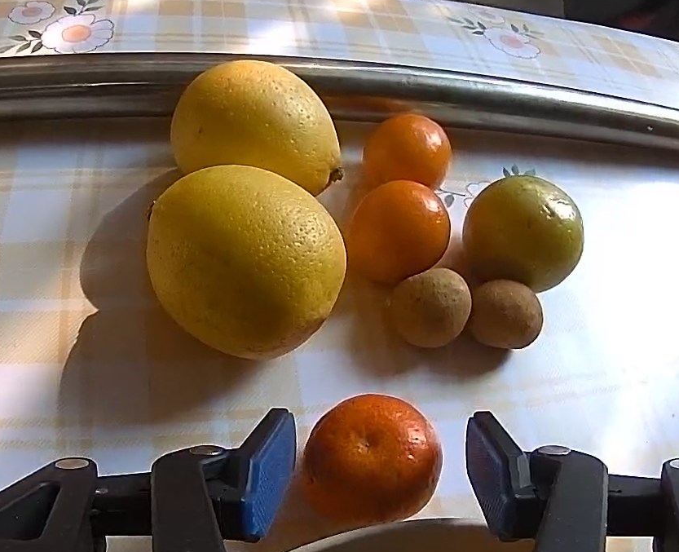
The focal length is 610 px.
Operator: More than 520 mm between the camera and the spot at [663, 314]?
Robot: No.
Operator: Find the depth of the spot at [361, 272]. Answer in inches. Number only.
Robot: 9.0
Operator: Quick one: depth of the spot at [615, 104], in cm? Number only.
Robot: 30.4
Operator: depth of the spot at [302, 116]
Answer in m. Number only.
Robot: 0.207
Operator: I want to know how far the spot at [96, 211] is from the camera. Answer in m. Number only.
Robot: 0.220
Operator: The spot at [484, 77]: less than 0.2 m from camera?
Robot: No.
